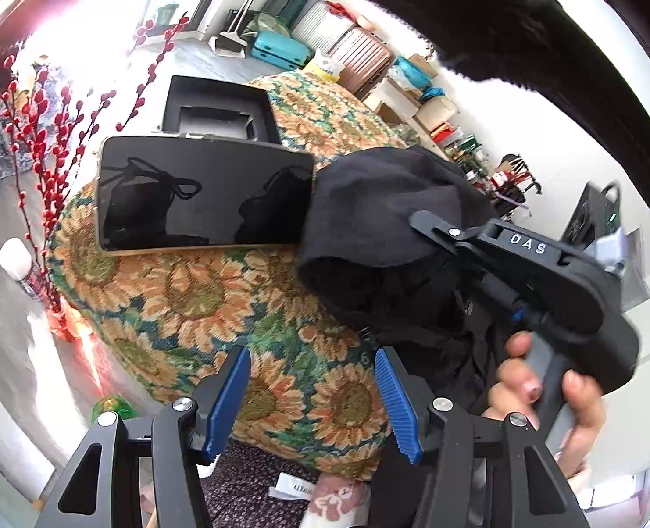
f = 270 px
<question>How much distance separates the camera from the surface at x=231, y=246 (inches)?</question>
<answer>8.1</answer>
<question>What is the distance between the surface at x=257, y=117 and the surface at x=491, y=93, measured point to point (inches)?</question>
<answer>102.7</answer>
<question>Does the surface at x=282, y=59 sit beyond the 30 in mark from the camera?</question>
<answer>Yes.</answer>
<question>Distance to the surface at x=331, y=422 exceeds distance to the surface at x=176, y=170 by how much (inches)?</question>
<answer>1.7</answer>
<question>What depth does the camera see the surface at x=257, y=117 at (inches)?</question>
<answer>9.6</answer>
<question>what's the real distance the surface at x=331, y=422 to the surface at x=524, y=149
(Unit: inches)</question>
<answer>113.0</answer>
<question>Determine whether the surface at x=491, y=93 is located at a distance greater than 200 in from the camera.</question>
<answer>No.</answer>
